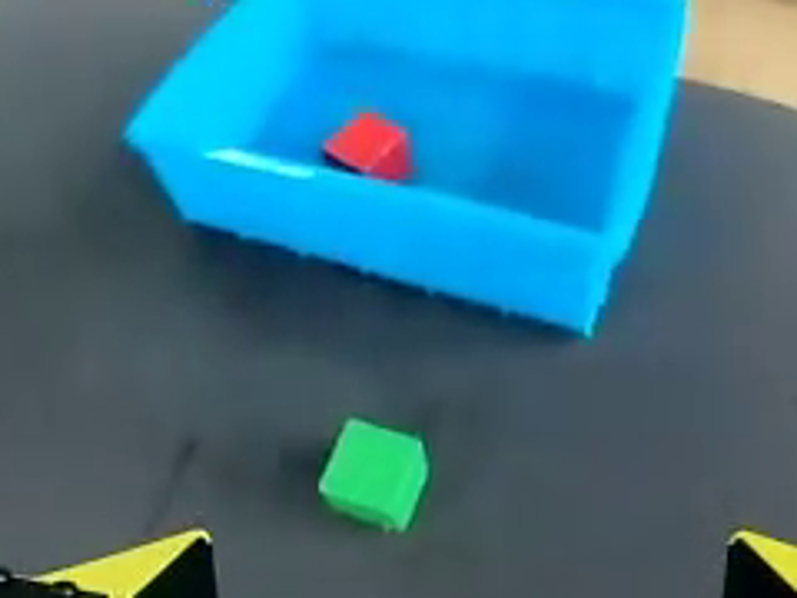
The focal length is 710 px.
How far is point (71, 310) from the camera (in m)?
0.316
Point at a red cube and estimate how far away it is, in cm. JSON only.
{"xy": [373, 144], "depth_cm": 32.2}
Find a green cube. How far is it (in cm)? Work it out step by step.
Pixel: (373, 476)
Opposite edges: (332, 458), (419, 491)
Size in pixels = √((419 - 332)² + (491 - 458)²) = 93 px
Actual size ≈ 3.3 cm
Depth = focal length · actual size / size in pixels = 710 · 3.3 / 93 = 25.2 cm
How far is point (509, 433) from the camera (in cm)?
28.2
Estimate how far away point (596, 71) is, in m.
0.366
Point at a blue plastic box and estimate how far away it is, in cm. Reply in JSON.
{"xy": [526, 74], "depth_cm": 38.2}
